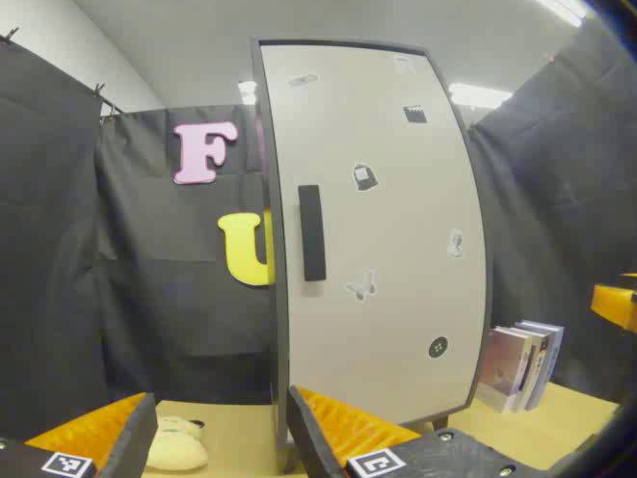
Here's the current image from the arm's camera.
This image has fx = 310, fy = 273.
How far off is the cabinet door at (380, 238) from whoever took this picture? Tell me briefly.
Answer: It's about 46.7 cm away.
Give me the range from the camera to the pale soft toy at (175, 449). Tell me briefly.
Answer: I'd estimate 41.3 cm.
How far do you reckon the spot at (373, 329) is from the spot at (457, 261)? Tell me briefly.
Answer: Roughly 18.3 cm.
